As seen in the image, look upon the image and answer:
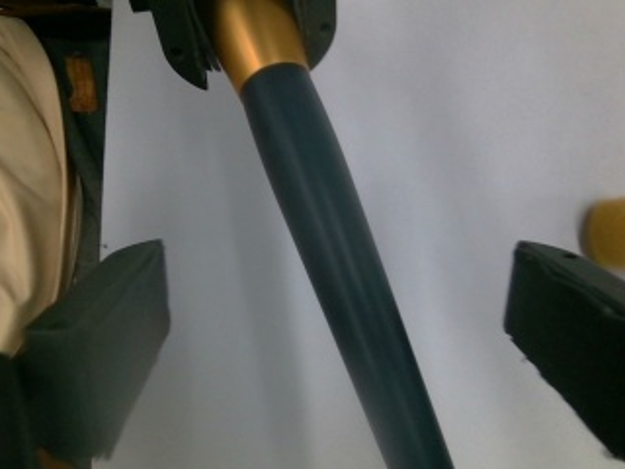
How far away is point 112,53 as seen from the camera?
0.658 feet

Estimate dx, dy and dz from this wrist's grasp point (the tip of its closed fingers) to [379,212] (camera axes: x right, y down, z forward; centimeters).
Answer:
(2.4, -1.6, 7.3)

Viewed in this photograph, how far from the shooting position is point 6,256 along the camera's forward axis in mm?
251

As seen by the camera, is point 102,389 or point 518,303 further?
point 518,303

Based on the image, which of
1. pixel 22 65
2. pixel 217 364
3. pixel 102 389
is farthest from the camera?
pixel 22 65

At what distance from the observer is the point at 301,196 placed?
0.088 metres

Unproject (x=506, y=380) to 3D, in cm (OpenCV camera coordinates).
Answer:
(7.9, 5.9, 17.4)

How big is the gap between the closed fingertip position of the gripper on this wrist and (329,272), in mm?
26

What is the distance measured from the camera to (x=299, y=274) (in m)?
0.184

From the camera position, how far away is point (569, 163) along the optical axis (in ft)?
0.602

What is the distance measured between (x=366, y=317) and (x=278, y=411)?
0.365 ft

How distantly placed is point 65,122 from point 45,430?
294mm

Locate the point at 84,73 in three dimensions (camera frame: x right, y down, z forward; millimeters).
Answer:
(-176, -124, 319)

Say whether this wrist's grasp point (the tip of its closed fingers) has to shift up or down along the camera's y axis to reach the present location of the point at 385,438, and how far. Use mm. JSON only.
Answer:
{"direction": "down", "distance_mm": 36}

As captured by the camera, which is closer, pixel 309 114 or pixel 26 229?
pixel 309 114

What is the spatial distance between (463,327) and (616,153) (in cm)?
9.9

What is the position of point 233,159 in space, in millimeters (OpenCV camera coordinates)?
(-36, -34, 191)

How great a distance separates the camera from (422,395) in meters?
0.088

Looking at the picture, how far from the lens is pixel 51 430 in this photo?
0.198 ft

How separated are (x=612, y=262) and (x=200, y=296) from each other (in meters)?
0.168

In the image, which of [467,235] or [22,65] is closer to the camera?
[467,235]

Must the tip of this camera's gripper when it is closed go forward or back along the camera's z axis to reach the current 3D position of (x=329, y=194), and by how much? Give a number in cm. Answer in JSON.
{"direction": "back", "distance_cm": 2.5}

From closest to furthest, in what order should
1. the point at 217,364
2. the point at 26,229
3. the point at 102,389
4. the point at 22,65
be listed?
the point at 102,389 → the point at 217,364 → the point at 26,229 → the point at 22,65

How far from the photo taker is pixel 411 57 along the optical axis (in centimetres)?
19.3

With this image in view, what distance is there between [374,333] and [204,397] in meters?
0.121

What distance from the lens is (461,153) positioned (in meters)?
0.186
